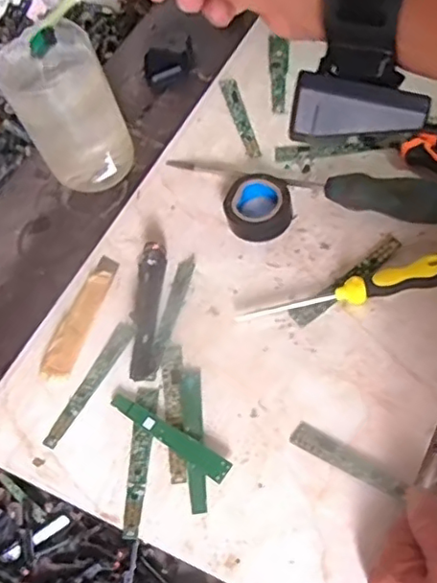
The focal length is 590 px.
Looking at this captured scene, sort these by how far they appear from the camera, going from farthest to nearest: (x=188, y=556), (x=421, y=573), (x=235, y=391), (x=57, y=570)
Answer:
(x=57, y=570), (x=235, y=391), (x=188, y=556), (x=421, y=573)

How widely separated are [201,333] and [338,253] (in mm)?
119

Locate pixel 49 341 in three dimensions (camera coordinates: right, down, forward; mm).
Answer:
(-121, 38, 441)

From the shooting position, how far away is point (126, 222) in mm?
499

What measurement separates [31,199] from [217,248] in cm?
17.9

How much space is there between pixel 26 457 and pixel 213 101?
34.2 centimetres

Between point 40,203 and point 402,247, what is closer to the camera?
point 402,247

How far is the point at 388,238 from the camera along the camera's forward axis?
43.8 centimetres

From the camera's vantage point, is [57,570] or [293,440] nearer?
[293,440]

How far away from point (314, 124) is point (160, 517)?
246 millimetres

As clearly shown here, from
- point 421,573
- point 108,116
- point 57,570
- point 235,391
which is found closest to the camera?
point 421,573

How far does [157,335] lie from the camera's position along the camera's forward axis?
43.3 cm

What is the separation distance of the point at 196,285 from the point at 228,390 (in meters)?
0.091

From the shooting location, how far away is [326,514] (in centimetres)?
34.1

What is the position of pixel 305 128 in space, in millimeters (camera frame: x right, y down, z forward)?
(46, -83, 319)

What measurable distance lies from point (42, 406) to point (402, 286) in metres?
0.265

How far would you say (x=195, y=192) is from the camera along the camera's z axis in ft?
1.675

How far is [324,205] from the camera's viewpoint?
18.63 inches

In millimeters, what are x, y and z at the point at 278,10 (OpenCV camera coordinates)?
(32, -140, 320)

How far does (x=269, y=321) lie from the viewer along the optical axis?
42.3cm

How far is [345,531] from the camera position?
333mm

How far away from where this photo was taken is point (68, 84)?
47.7 centimetres

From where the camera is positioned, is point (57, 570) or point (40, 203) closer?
point (40, 203)
